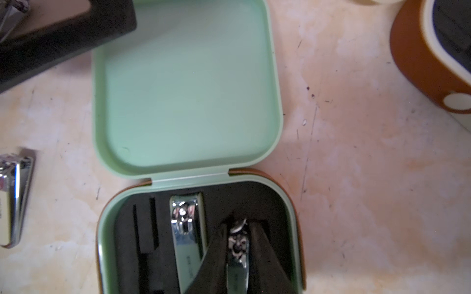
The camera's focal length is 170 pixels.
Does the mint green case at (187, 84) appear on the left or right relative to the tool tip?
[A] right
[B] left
[B]
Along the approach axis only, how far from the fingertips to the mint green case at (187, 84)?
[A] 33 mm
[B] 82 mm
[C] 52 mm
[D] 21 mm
[C]
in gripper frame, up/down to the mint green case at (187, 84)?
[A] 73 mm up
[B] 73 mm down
[A]
